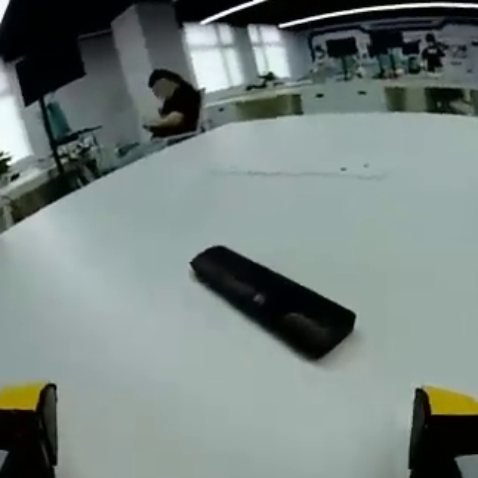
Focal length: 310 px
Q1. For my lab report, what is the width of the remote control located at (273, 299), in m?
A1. Close to 0.040 m.

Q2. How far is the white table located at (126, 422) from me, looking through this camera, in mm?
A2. Depth: 161 mm.

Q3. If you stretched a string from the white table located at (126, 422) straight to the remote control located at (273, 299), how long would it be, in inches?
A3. About 5.1 in apart.

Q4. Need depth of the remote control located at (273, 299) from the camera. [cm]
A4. Depth: 21.1 cm.

